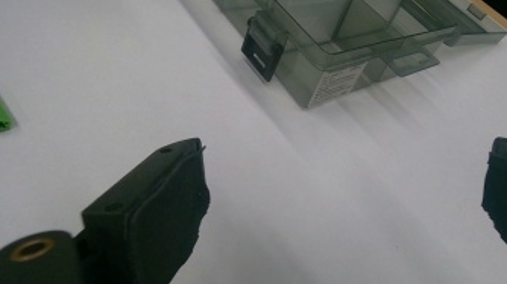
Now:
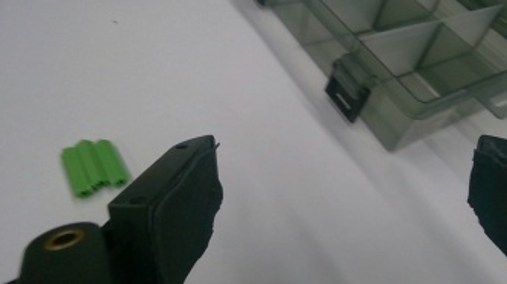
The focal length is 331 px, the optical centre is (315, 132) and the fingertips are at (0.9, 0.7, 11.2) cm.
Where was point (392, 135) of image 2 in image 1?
[305, 93]
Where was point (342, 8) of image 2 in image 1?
out of view
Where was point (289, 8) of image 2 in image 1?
out of view
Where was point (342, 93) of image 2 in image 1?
[257, 52]
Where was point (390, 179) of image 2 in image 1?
[306, 133]
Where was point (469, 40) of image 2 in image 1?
[383, 15]
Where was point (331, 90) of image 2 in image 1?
[248, 50]
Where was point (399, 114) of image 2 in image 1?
[310, 68]
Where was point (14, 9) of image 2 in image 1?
out of view
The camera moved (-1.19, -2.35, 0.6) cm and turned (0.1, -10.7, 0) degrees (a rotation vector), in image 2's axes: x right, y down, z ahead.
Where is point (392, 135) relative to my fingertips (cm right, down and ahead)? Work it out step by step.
In image 1: (305, 93)
Lens distortion: small
Without the rotation = (305, 93) rotated by (-0.1, 10.7, 0) degrees = (367, 93)
Shift in y = 93 - 135 = -42 px
Pixels from centre = 93 - 132 = -39 px
Depth = (focal length * move down - pixels from centre * move ahead) / shift = (331 * (-2.35) - (-39) * 0.6) / (-42) = (-777.85 - (-23.4)) / (-42) = -754.45 / (-42) = 18.0 cm
Right of the camera = (x - centre x) * depth / focal length = (392 - 315) * 18.0 / 331 = 4.2 cm
Down from the camera = (y - centre y) * depth / focal length = (135 - 132) * 18.0 / 331 = 0.2 cm
From the fingertips = (right, down, depth) - fingertips = (4.2, 0.2, 18.0) - (0.9, 0.7, 11.2) = (3.3, -0.5, 6.8) cm
Between the fingers? no
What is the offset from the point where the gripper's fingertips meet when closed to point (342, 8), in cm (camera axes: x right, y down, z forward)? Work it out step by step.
In image 1: out of view, so can't triangulate
Depth ~ 21.3 cm
Right of the camera = (x - centre x) * depth / focal length = (342 - 315) * 21.3 / 331 = 1.7 cm
Down from the camera = (y - centre y) * depth / focal length = (8 - 132) * 21.3 / 331 = -8.0 cm
From the fingertips = (right, down, depth) - fingertips = (1.7, -8.0, 21.3) - (0.9, 0.7, 11.2) = (0.8, -8.7, 10.1) cm
Between the fingers? no
